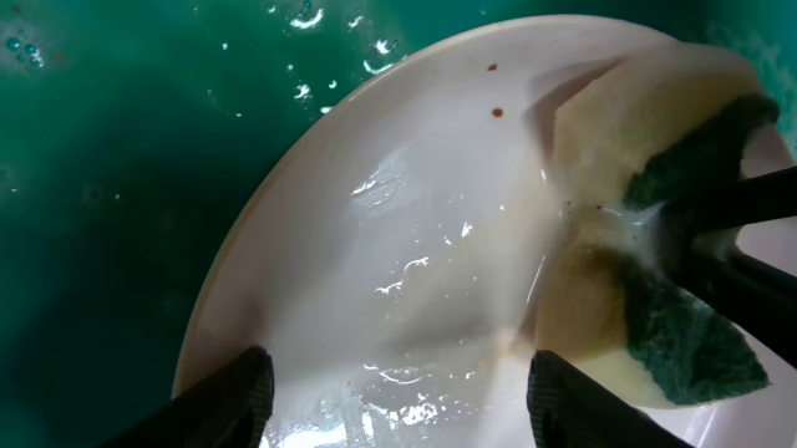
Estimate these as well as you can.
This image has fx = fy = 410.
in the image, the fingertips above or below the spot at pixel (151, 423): Above
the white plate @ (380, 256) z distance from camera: 10.1cm
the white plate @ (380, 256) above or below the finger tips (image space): Above
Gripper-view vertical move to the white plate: Up
